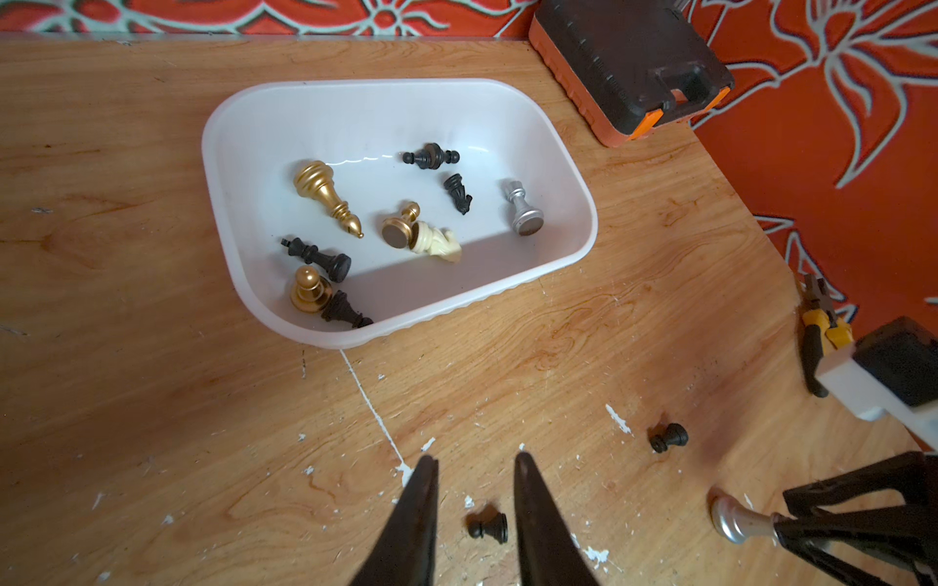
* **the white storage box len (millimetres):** 249
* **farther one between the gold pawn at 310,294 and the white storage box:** white storage box
